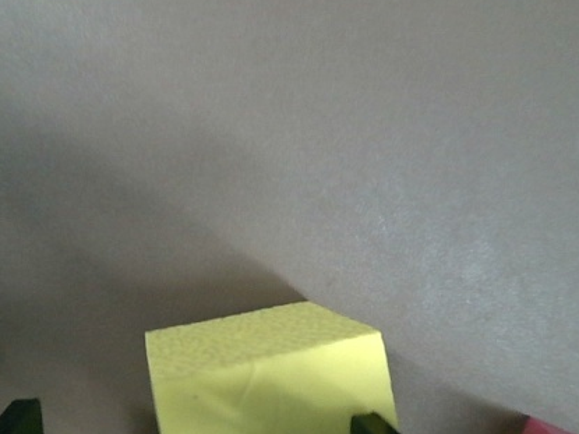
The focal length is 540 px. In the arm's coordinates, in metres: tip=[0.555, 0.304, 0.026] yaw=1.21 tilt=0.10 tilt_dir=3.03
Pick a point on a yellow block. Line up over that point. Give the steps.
Yellow block: pixel (260, 390)
Going straight down, the gripper lands at: (201, 403)
Gap right in the image ≈ 0.017 m
Gap up in the image ≈ 0.014 m
Image right, in the arm's axes = (cos(yaw), sin(yaw)) = (cos(1.21), sin(1.21)) = (0.353, 0.936)
Image up, in the arm's axes = (-sin(yaw), cos(yaw)) = (-0.936, 0.353)
Move = gap right × image right + gap up × image up = 0.017 × (0.353, 0.936) + 0.014 × (-0.936, 0.353) = (-0.007, 0.021) m
New position = tip + move = (0.555, 0.304) + (-0.007, 0.021) = (0.548, 0.325) m
Length of the move = √((-0.007)² + 0.021²) = 0.022 m
Lined up to begin with (within 0.02 m)? 0.022 ≥ 0.02, so no
